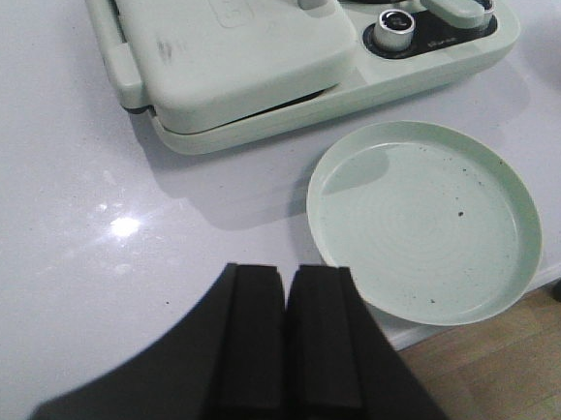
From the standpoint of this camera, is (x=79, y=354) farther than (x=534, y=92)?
No

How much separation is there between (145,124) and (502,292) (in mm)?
332

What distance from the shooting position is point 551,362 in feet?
3.744

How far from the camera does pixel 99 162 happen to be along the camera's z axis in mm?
417

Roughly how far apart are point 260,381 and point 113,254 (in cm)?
32.4

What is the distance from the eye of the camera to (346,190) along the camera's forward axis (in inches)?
15.89

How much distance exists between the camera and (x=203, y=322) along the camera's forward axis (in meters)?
0.088

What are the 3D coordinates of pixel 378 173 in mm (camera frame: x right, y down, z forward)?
(86, -32, 413)

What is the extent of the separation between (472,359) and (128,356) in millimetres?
1005

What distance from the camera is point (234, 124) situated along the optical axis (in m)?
0.366

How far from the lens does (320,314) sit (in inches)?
3.70

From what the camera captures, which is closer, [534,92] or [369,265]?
[369,265]

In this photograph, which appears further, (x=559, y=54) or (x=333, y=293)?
(x=559, y=54)

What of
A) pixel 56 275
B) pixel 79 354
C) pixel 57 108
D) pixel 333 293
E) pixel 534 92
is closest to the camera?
pixel 333 293

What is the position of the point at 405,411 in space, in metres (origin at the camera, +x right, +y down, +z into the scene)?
(0.018, 0.029, 0.069)

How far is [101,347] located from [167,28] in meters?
0.238

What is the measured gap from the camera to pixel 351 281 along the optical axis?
108 millimetres

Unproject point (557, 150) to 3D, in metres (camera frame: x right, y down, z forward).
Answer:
(0.258, -0.055, 0.439)

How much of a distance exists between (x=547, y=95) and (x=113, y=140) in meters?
0.425

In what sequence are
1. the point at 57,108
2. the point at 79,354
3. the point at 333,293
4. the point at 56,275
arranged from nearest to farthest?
the point at 333,293
the point at 79,354
the point at 56,275
the point at 57,108

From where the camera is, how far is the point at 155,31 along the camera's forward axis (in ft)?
1.181

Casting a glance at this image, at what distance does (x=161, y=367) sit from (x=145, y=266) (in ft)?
1.016

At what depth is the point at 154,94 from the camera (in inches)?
13.43
